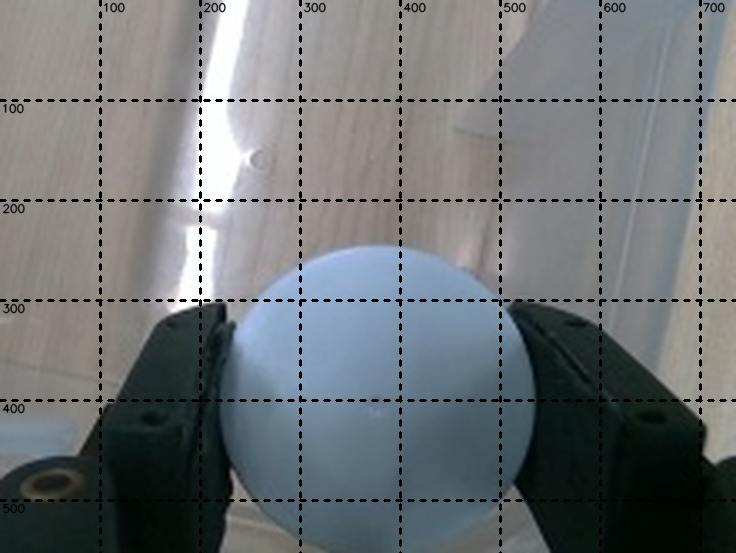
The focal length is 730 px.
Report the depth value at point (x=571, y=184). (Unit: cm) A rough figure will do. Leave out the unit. 21
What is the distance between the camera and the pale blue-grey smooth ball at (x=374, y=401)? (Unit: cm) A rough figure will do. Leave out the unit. 8
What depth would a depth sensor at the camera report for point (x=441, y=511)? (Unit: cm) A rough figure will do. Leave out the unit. 9
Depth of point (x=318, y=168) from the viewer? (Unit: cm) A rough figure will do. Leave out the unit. 21
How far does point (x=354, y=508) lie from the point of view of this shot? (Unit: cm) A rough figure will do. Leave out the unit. 8
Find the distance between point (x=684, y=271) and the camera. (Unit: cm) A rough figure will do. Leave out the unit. 22
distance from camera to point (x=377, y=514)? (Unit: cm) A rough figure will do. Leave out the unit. 8
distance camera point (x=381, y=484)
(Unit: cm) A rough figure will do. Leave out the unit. 8
